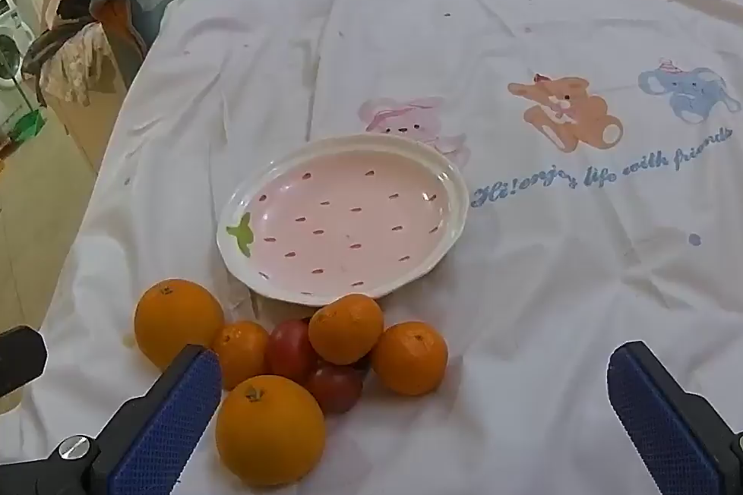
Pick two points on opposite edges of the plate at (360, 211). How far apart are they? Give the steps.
Real size ≈ 19.7 cm
Edge pixels: (217, 236), (467, 202)
Size in the image = √((467 − 217)² + (236 − 202)²) = 252 px
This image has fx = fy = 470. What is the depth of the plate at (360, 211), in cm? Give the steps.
Depth = focal length × real size ÷ size in the image = 470 × 19.7 ÷ 252 = 36.7 cm
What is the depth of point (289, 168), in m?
0.416
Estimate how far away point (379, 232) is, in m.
0.373
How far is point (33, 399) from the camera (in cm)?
22.7
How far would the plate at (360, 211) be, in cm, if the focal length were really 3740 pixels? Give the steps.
Depth = focal length × real size ÷ size in the image = 3740 × 19.7 ÷ 252 = 292.4 cm
